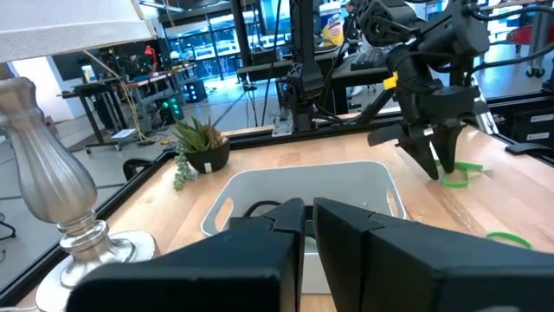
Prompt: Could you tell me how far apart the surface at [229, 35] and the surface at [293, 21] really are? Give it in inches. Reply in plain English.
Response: About 160.8 inches apart.

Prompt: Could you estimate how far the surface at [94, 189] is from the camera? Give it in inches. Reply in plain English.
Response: 12.0 inches or so.

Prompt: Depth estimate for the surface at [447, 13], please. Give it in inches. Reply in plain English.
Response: Its depth is about 14.3 inches.

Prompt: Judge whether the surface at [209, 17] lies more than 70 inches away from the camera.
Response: Yep

